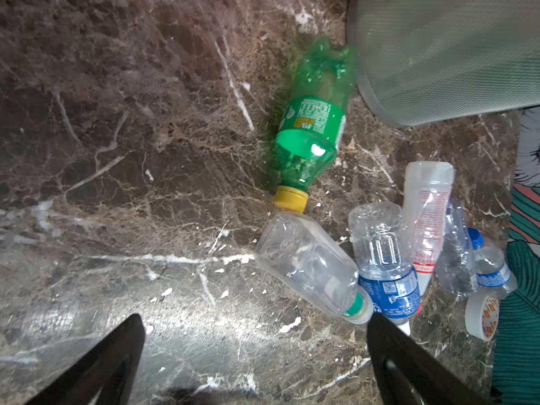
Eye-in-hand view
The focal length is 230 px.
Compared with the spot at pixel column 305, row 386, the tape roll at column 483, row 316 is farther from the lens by 25.2 cm.
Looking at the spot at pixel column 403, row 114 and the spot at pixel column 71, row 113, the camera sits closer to the spot at pixel column 71, row 113.
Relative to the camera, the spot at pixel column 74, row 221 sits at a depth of 15.9 cm.
